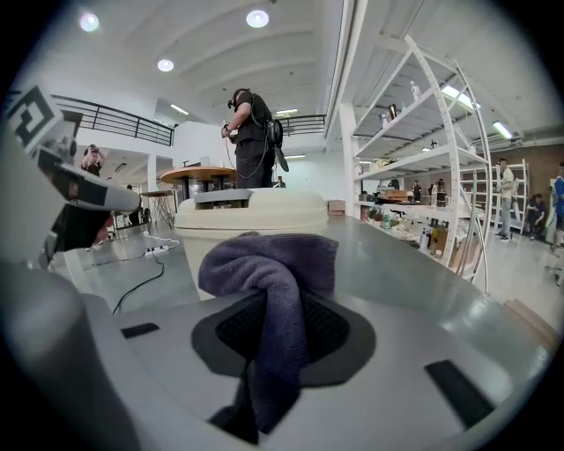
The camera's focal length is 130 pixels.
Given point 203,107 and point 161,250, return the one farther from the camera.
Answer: Point 203,107
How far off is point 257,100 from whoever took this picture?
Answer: About 98 cm
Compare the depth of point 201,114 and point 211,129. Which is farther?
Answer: Point 201,114
